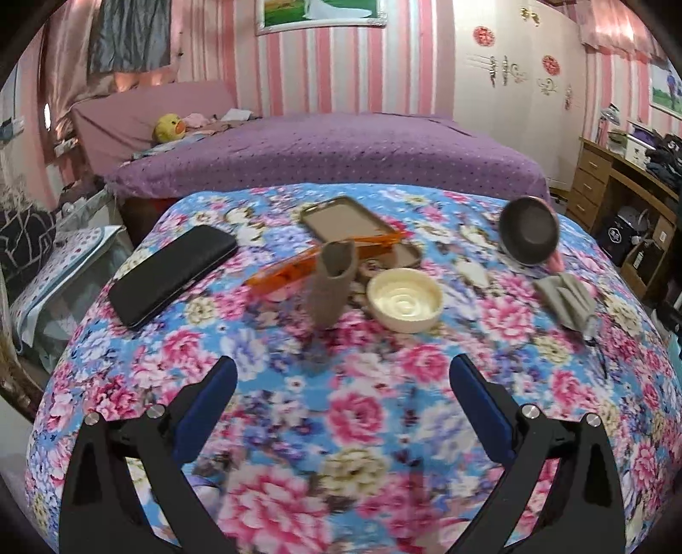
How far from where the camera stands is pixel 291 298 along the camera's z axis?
0.219 meters

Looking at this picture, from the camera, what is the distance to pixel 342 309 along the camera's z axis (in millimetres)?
196

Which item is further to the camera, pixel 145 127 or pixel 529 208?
pixel 145 127

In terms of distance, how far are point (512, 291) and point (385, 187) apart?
232 mm

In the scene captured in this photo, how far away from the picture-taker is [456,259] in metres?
0.256

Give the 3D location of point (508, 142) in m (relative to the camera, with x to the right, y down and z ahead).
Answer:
(1.541, -1.265, 1.821)

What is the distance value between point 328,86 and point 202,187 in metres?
2.116

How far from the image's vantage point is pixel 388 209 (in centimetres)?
32.2

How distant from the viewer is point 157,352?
0.168m

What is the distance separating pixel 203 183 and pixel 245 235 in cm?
82.8

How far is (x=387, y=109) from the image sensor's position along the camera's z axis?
2309mm

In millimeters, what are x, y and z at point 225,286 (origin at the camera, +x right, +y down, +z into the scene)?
(-108, 6, 226)

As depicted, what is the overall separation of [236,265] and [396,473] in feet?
0.753

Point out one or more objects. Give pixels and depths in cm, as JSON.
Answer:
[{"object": "orange wrapper", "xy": [299, 266], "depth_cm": 22.4}, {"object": "brown cardboard tube", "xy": [331, 283], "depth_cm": 16.5}, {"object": "black phone", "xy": [173, 274], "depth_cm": 22.3}, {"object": "phone case", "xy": [348, 220], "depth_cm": 30.5}, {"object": "crumpled grey tissue", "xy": [564, 298], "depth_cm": 18.1}, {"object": "cream round lid", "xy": [404, 298], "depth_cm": 21.2}]

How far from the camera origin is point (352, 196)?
350 millimetres

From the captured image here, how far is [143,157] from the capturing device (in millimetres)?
1113

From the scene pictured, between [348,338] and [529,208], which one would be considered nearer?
[348,338]

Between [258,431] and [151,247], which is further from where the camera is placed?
[151,247]
